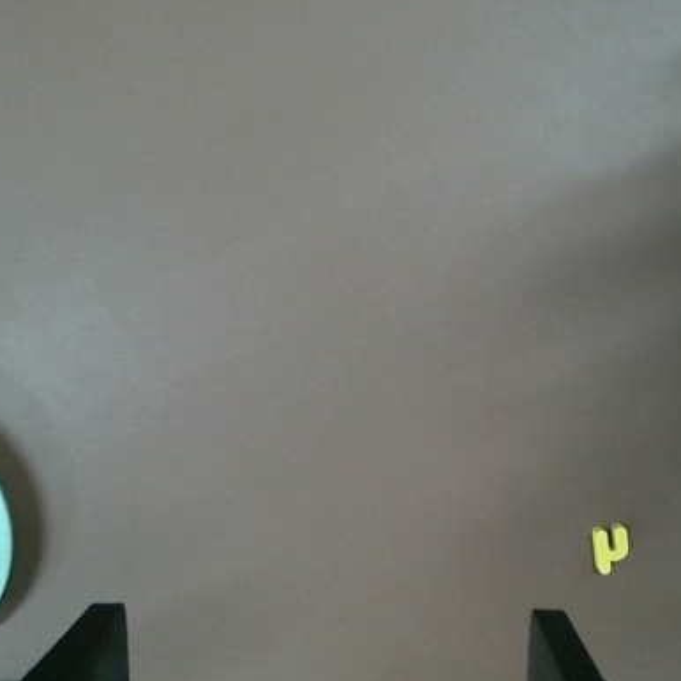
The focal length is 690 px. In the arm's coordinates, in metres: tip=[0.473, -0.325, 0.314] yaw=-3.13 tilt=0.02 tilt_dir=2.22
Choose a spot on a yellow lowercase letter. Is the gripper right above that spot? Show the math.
Yellow lowercase letter: pixel (609, 546)
Where the gripper would land: (354, 426)
Error right in the image ≈ 0.185 m
Error up in the image ≈ -0.093 m
Image right, in the arm's axes = (cos(yaw), sin(yaw)) = (cos(-3.13), sin(-3.13)) = (-1.000, -0.012)
Image up, in the arm's axes = (-sin(yaw), cos(yaw)) = (0.012, -1.000)
Move = error right × image right + error up × image up = 0.185 × (-1.000, -0.012) + (-0.093) × (0.012, -1.000) = (-0.186, 0.091) m
New position = tip + move = (0.473, -0.325) + (-0.186, 0.091) = (0.287, -0.234) m
Length of the move = √((-0.186)² + 0.091²) = 0.207 m
Lined up (within 0.02 m)? 0.207 ≥ 0.02, so no
